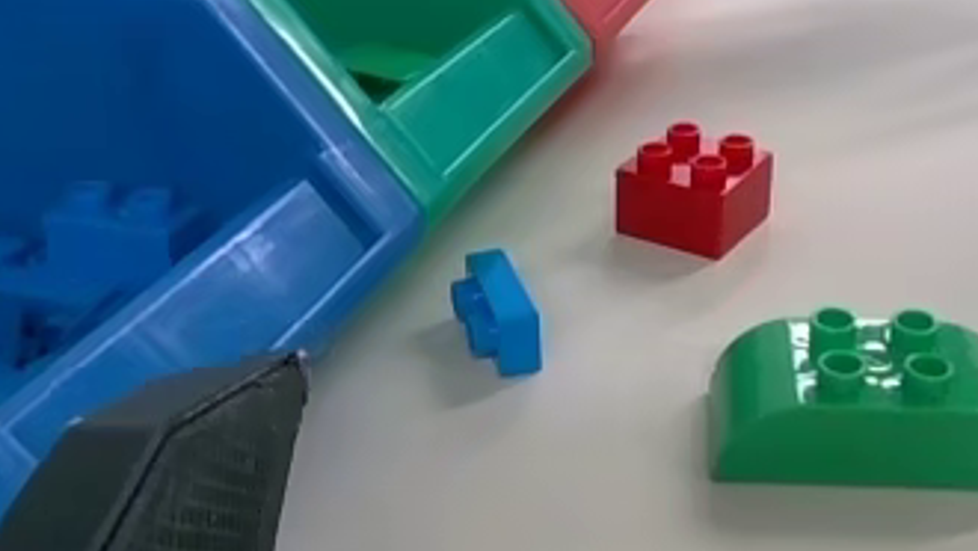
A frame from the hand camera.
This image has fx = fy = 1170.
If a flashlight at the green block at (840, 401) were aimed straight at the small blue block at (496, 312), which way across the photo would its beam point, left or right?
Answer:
left
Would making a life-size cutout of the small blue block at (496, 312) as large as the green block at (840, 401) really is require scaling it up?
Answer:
yes
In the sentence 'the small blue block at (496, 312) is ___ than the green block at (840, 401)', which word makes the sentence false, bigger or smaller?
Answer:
bigger
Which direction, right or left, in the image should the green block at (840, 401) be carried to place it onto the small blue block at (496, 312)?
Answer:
left
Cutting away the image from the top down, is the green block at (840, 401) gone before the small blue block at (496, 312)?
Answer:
no
